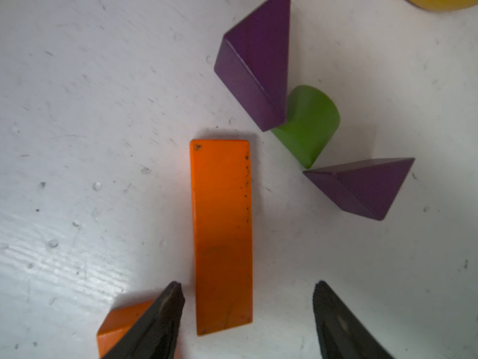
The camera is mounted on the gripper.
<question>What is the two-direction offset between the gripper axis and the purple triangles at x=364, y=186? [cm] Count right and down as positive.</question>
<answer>+6.0, -3.7</answer>
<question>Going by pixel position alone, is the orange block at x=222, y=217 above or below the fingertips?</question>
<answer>Above.</answer>
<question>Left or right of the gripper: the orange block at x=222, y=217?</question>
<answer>left</answer>
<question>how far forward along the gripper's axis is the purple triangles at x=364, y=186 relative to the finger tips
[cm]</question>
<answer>3.1</answer>
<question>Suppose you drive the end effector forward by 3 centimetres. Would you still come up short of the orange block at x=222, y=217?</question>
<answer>No.</answer>
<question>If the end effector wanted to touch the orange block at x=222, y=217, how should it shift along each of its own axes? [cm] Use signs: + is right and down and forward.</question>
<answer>-1.3, -2.8, +1.7</answer>
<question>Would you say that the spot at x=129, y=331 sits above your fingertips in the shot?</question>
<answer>No.</answer>
